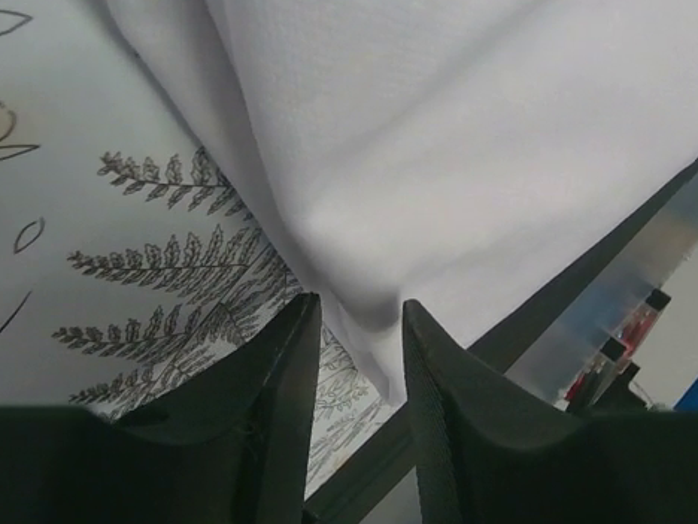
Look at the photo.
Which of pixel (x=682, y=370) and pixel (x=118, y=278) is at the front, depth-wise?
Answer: Pixel (x=118, y=278)
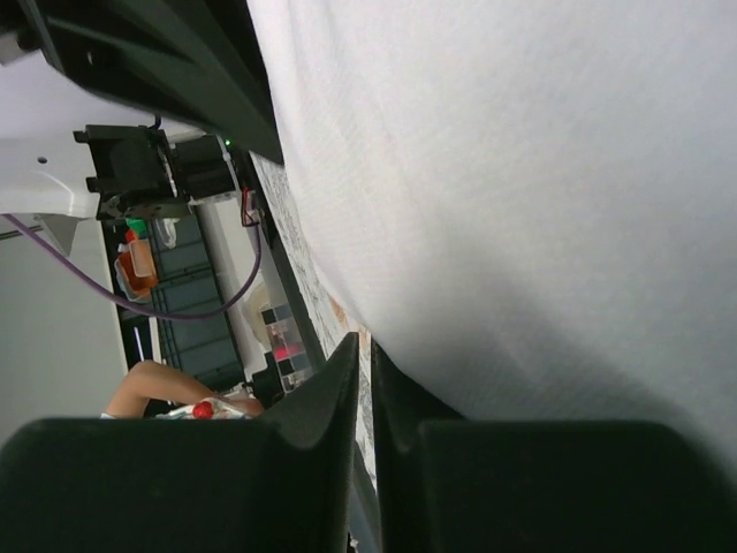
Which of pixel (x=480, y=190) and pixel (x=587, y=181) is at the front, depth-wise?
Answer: Pixel (x=587, y=181)
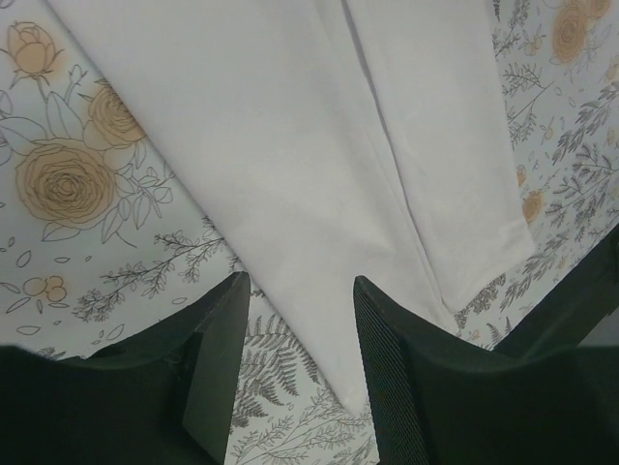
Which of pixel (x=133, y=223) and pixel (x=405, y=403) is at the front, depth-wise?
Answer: Pixel (x=405, y=403)
